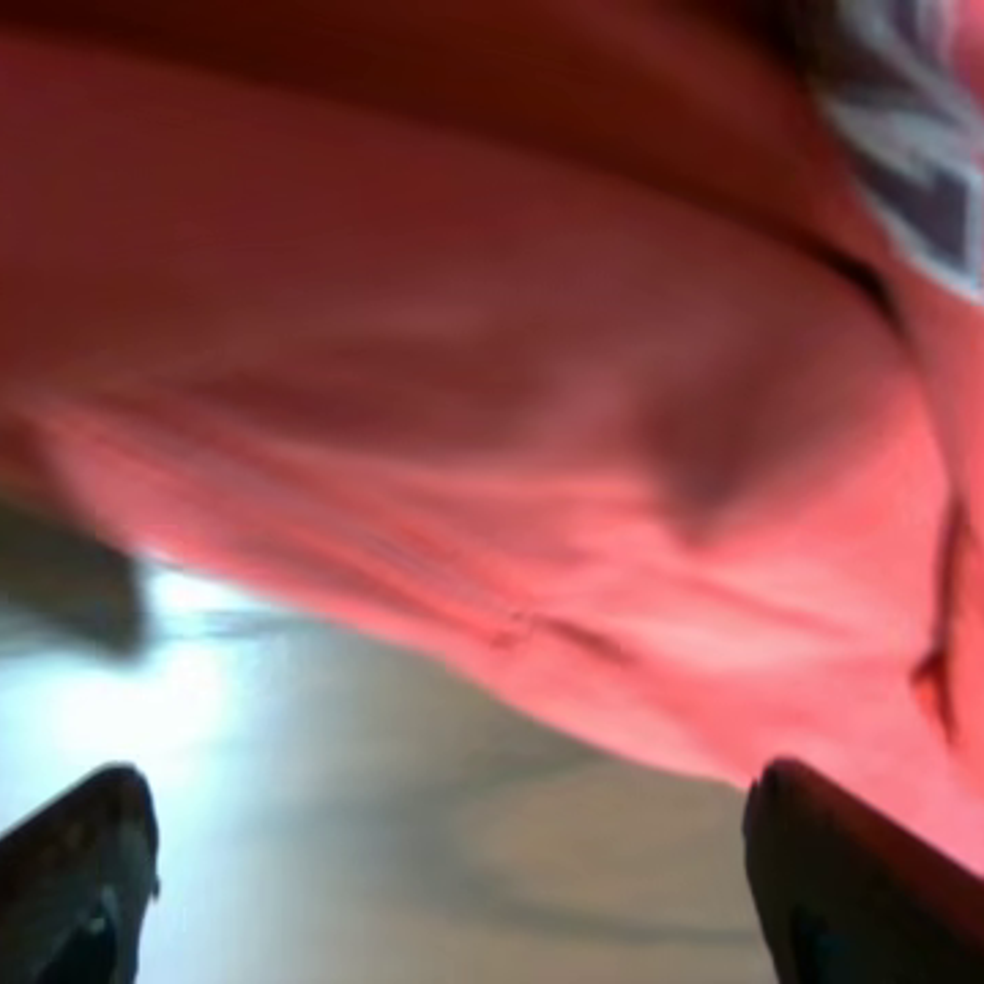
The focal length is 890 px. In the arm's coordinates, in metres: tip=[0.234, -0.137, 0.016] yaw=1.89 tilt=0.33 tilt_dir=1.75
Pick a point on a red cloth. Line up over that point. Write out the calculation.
Red cloth: pixel (356, 288)
Where the gripper would land: (378, 650)
Offset right in the image: about 0.000 m
Offset up in the image: about 0.050 m
Image right, in the arm's axes = (cos(yaw), sin(yaw)) = (cos(1.89), sin(1.89)) = (-0.314, 0.949)
Image up, in the arm's axes = (-sin(yaw), cos(yaw)) = (-0.949, -0.314)
Move = offset right * image right + offset up * image up = 0.000 * (-0.314, 0.949) + 0.050 * (-0.949, -0.314) = (-0.047, -0.016) m
Target = tip + move = (0.234, -0.137) + (-0.047, -0.016) = (0.187, -0.153) m
Distance to move = sqrt((-0.047)^2 + (-0.016)^2) = 0.050 m
Lined up before the move (within 0.02 m)? 0.050 >= 0.02, so no
